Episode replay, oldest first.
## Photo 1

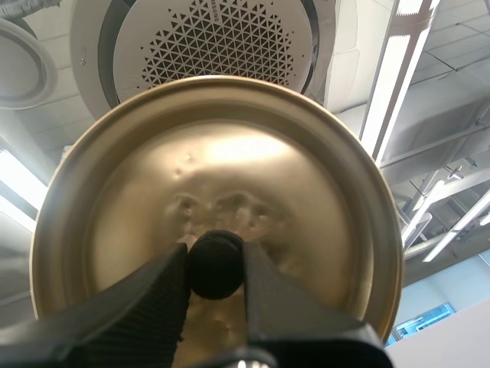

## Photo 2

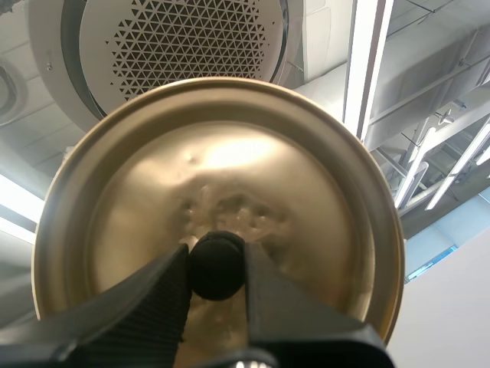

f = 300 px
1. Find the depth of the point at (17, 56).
132 centimeters
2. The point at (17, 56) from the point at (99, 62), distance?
54 centimeters
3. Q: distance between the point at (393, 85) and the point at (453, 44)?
69 centimeters
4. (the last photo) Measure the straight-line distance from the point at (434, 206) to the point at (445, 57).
316 centimeters
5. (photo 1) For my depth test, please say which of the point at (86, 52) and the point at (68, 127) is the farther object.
the point at (68, 127)
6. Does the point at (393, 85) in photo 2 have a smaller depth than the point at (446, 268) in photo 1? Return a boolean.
true
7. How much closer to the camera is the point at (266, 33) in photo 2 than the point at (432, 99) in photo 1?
161 centimeters
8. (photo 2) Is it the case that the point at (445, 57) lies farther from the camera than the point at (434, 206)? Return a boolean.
false
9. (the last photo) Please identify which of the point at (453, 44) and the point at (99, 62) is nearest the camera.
the point at (99, 62)
